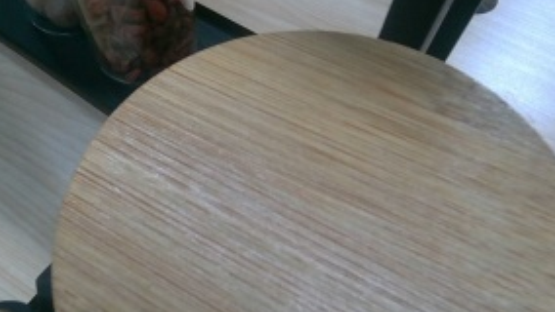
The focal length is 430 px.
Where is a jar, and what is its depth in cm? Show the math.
Location: (135, 2)
Opposite edges: (84, 25), (192, 18)
Size in pixels = sqrt((192 - 84)**2 + (25 - 18)**2) = 108 px
True size ~ 5.8 cm
Depth = focal length * true size / size in pixels = 430 * 5.8 / 108 = 23.1 cm
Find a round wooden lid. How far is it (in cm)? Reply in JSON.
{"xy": [331, 272], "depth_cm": 6.2}
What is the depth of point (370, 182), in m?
0.068
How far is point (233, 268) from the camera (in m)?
0.063
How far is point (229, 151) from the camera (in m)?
0.072
